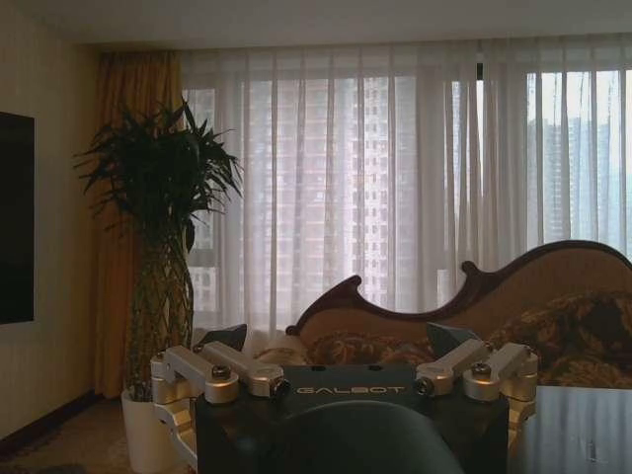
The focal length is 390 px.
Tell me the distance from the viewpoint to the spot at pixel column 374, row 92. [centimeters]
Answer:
253.0 cm
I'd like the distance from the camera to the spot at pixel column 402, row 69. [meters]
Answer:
2.517 m
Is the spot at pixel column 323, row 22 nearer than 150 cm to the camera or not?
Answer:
No
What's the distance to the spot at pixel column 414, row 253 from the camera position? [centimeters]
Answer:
250.0 cm
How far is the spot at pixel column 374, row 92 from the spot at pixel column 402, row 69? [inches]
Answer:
9.1 in
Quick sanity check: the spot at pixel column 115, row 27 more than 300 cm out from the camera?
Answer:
No
